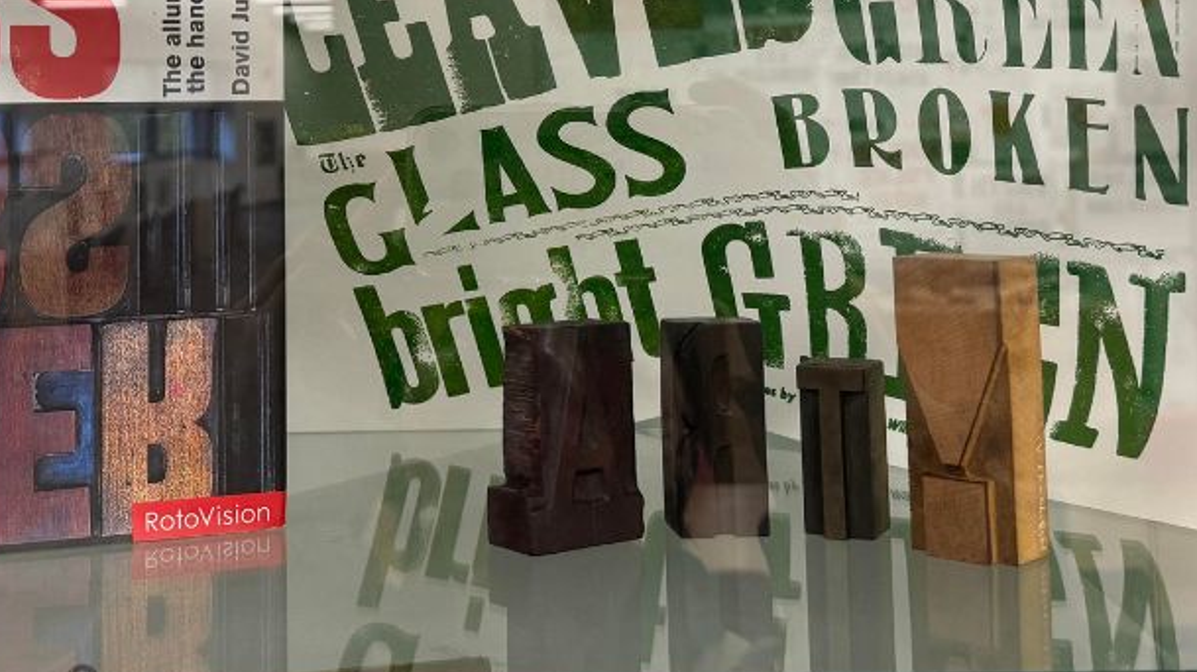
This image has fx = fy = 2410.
To pick up the dark red type block at (567, 441), how wide is it across? about 3.6 centimeters
Is the tall brown type block at (973, 405)'s width under 2 centimeters? no
Estimate the physical length of the dark red type block at (567, 441) from the picture. about 6.3 centimeters
